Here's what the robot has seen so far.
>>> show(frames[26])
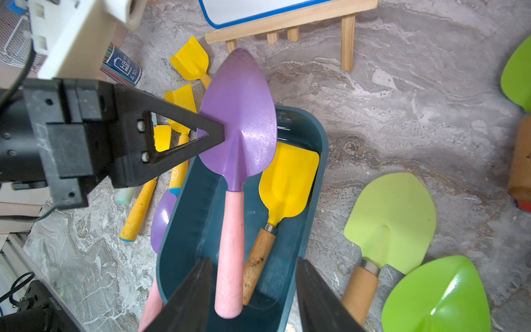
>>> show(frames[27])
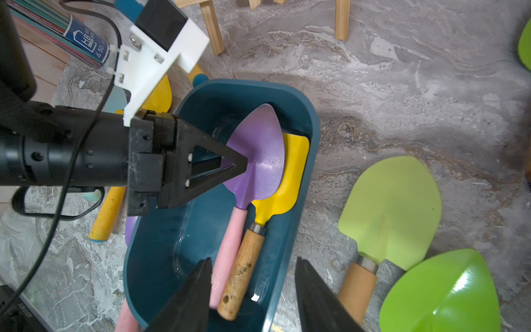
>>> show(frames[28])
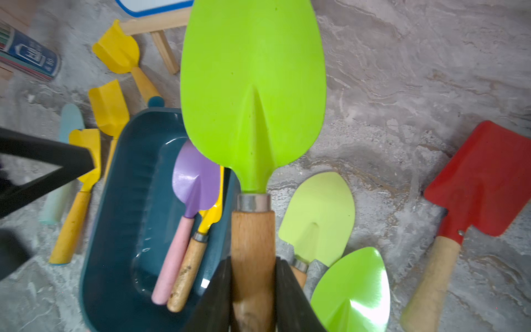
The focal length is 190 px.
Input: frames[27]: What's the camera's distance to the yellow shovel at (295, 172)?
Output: Roughly 201 millimetres from the viewpoint.
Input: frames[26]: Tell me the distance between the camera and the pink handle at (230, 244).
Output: Roughly 165 millimetres from the viewpoint.
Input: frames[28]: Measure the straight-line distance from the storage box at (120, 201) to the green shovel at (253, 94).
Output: I get 250 millimetres.
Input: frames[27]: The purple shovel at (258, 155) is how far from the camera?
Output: Estimated at 213 millimetres.
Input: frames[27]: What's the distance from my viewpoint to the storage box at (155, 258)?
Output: About 222 millimetres from the camera.
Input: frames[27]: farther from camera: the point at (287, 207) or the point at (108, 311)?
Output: It's the point at (108, 311).
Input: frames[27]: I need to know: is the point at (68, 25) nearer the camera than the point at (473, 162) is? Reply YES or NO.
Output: NO
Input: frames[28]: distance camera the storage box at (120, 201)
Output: The camera is 249 millimetres from the storage box at (120, 201).
